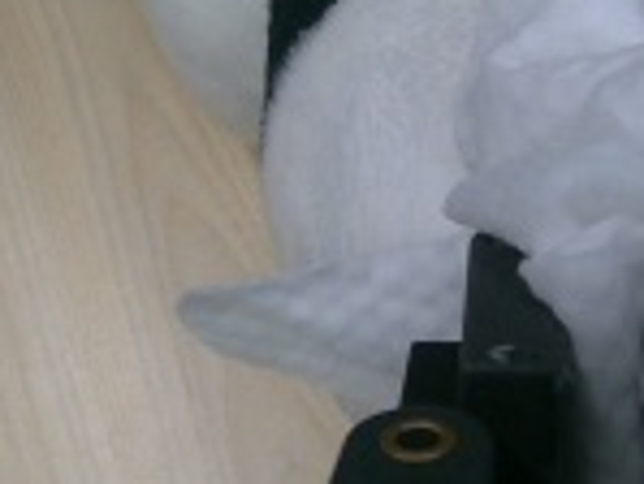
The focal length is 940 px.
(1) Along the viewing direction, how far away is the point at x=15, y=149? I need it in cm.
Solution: About 28 centimeters.
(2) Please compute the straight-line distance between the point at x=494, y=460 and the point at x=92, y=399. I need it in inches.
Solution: They're about 7 inches apart.
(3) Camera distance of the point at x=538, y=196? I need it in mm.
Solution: Roughly 90 millimeters.
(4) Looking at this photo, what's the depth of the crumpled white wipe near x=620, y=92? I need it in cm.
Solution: 9 centimeters from the camera.
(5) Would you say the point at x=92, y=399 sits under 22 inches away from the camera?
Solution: Yep.
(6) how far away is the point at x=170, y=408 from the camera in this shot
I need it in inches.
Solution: Estimated at 9 inches.
